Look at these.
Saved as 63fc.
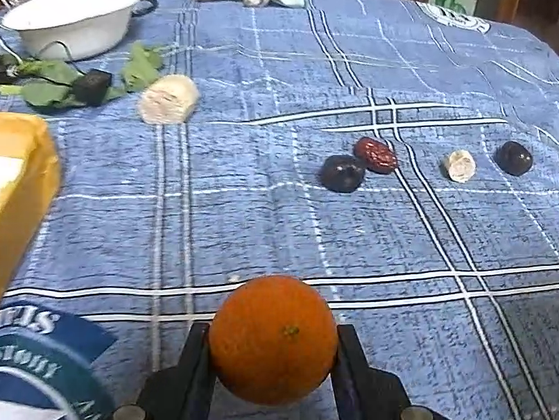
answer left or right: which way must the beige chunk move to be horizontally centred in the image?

right

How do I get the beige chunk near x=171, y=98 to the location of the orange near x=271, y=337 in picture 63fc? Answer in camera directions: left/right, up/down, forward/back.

right: 6.9 cm, down: 11.2 cm, back: 17.8 cm

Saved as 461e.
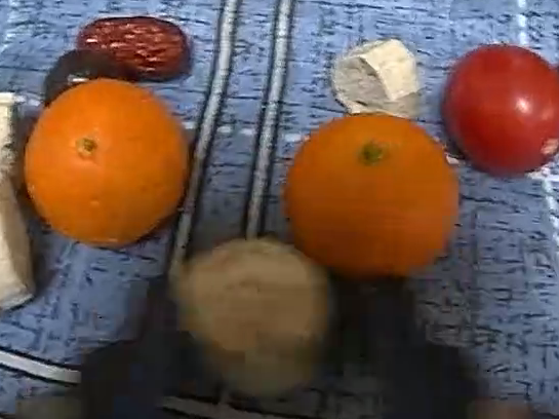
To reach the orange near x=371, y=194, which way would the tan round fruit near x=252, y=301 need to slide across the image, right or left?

right

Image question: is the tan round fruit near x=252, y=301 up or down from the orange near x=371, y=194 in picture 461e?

down

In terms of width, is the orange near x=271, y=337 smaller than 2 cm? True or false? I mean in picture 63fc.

false

